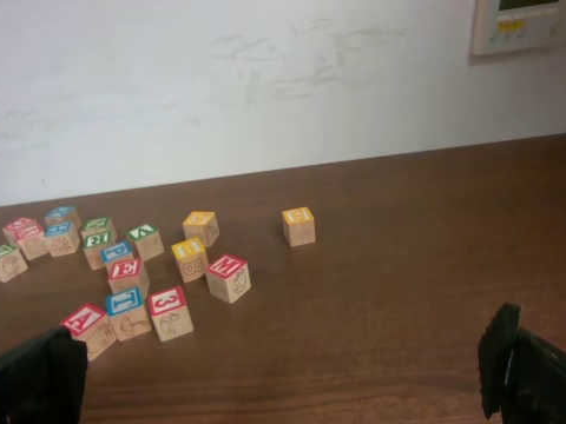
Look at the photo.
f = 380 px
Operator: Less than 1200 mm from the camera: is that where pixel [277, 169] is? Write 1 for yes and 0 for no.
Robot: 1
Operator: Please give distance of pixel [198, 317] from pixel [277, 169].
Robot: approximately 336 mm
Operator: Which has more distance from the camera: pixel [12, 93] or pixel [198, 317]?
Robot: pixel [12, 93]
